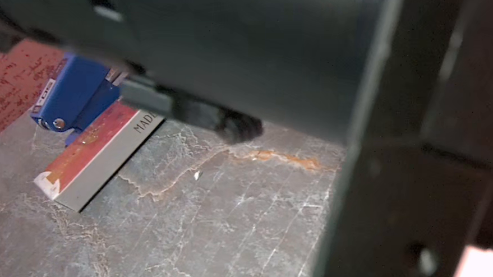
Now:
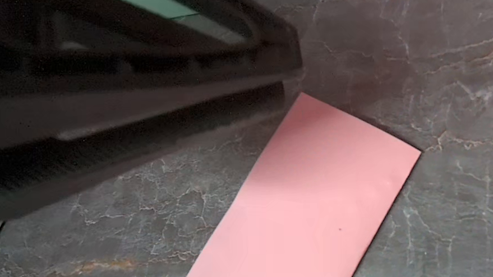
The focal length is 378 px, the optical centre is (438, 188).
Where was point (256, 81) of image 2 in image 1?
moved
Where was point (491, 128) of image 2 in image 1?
out of view
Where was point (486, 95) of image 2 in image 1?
out of view
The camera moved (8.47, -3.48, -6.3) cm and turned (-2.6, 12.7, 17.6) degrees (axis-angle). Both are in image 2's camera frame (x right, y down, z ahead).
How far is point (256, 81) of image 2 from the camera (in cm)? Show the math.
Match in image 1: it moved, so can't triangulate
Depth by eye ~ 11.1 cm
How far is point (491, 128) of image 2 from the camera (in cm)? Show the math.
Match in image 1: out of view, so can't triangulate
Depth by eye ~ 17.7 cm
